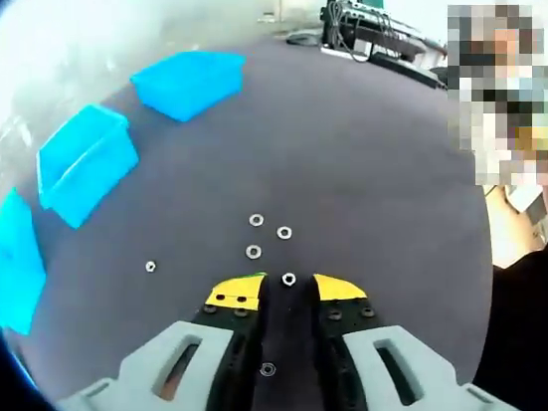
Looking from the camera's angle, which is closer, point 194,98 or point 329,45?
point 194,98

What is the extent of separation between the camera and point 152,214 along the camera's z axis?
165 millimetres

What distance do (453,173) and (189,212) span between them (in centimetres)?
29.4

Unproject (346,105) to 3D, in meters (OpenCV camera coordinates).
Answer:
(0.102, -0.141, 0.264)

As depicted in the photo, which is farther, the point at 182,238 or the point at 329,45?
the point at 329,45

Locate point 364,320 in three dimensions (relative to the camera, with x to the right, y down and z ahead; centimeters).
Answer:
(3.4, 4.7, 7.0)

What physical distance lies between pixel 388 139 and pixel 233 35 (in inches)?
25.46

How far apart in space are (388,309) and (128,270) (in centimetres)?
19.5

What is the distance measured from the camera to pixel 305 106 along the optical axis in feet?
0.853

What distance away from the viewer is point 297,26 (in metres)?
0.761

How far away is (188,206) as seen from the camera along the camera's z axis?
171 millimetres

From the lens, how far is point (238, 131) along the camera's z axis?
227 millimetres

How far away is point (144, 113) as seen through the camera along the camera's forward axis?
0.263m

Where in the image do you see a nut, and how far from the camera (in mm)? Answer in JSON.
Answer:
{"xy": [288, 279], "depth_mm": 134}

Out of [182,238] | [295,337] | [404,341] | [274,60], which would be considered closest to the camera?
[404,341]

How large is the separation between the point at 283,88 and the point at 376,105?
148 millimetres

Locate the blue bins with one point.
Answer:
(86, 162)

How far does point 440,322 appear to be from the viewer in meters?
0.103

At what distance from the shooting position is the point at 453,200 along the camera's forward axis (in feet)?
0.549
